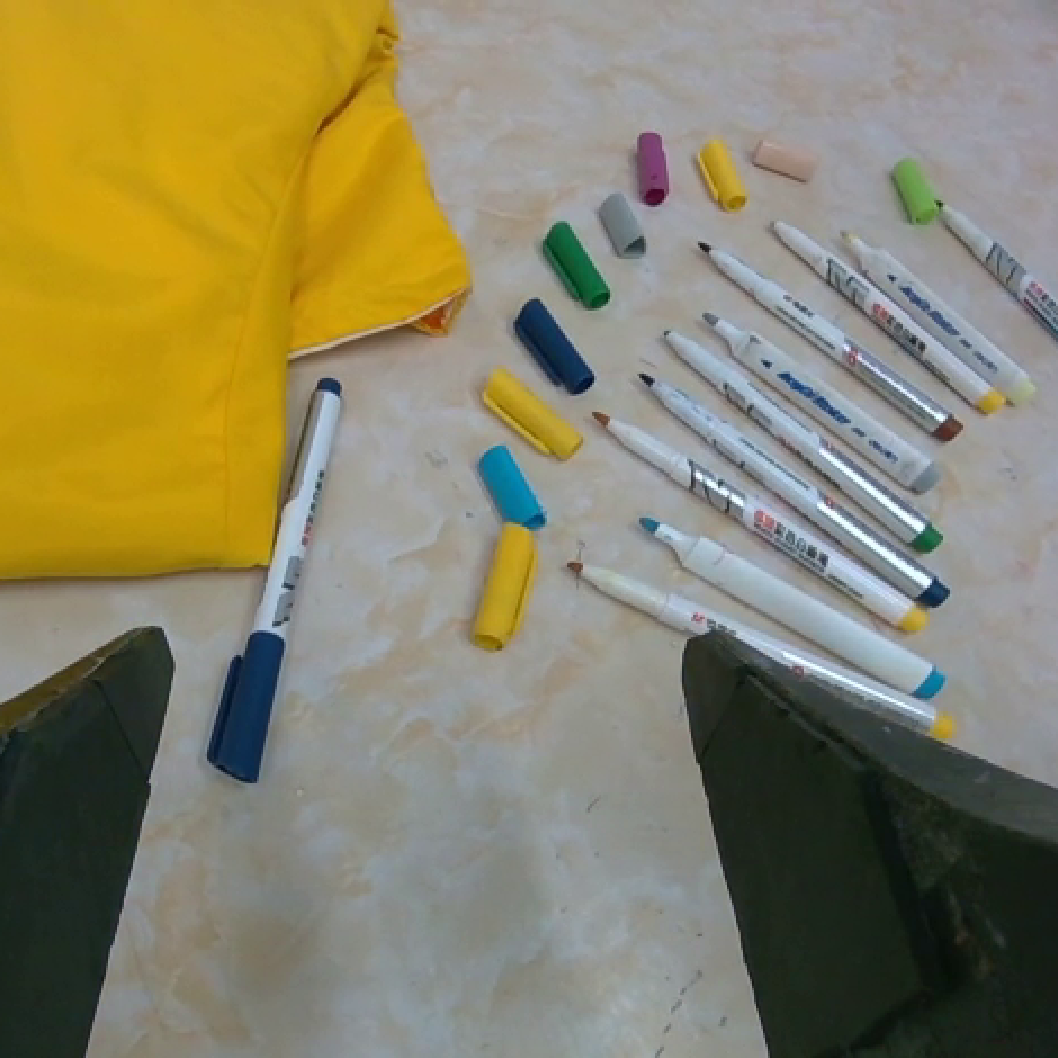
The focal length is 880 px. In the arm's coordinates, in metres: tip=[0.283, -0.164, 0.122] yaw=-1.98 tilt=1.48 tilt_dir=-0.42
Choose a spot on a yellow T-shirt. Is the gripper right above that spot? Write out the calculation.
Yellow T-shirt: pixel (23, 246)
Spot straight below the gripper: (363, 838)
Error right in the picture ≈ -0.116 m
Error up in the picture ≈ 0.148 m
Picture right, in the arm's axes = (cos(yaw), sin(yaw)) = (cos(-1.98), sin(-1.98)) = (-0.398, -0.917)
Picture up, in the arm's axes = (-sin(yaw), cos(yaw)) = (0.917, -0.398)
Move = error right * picture right + error up * picture up = -0.116 * (-0.398, -0.917) + 0.148 * (0.917, -0.398) = (0.182, 0.047) m
Target = tip + move = (0.283, -0.164) + (0.182, 0.047) = (0.465, -0.117) m
Length of the move = sqrt(0.182^2 + 0.047^2) = 0.188 m
Lined up (within 0.02 m)? 0.188 >= 0.02, so no
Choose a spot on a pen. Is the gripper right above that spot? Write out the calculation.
Pen: pixel (248, 692)
Spot straight below the gripper: (363, 838)
Error right in the picture ≈ -0.035 m
Error up in the picture ≈ 0.034 m
Picture right, in the arm's axes = (cos(yaw), sin(yaw)) = (cos(-1.98), sin(-1.98)) = (-0.398, -0.917)
Picture up, in the arm's axes = (-sin(yaw), cos(yaw)) = (0.917, -0.398)
Move = error right * picture right + error up * picture up = -0.035 * (-0.398, -0.917) + 0.034 * (0.917, -0.398) = (0.045, 0.019) m
Target = tip + move = (0.283, -0.164) + (0.045, 0.019) = (0.328, -0.145) m
Length of the move = sqrt(0.045^2 + 0.019^2) = 0.049 m
Lined up (within 0.02 m)? 0.049 >= 0.02, so no
